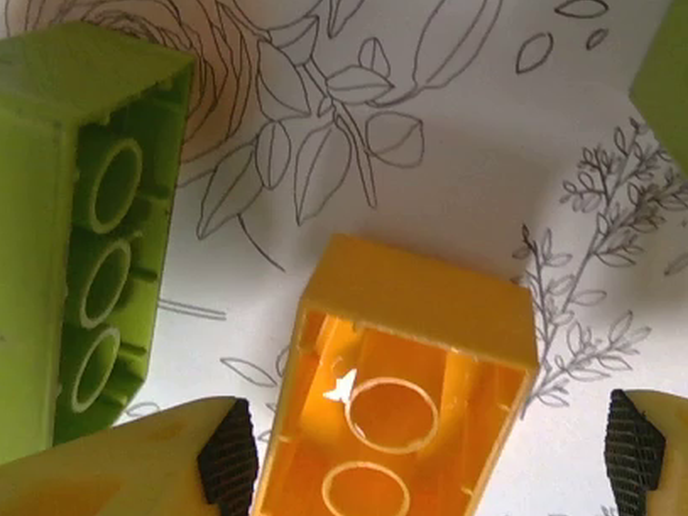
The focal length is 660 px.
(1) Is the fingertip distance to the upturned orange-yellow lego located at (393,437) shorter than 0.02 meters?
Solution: Yep
